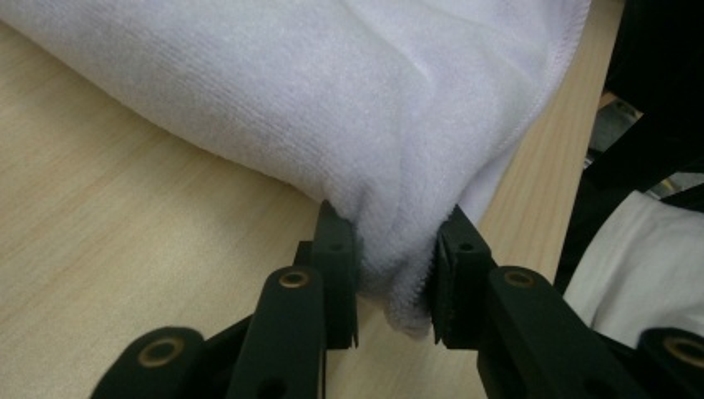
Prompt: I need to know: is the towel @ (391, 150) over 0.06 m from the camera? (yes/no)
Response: Yes

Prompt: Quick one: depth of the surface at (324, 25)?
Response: 9.3 cm

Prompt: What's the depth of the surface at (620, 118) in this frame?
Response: 124.6 cm

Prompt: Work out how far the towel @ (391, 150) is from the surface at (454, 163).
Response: 1.8 cm

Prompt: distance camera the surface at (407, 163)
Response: 9.0 cm

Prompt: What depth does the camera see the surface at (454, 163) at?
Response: 9.3 cm

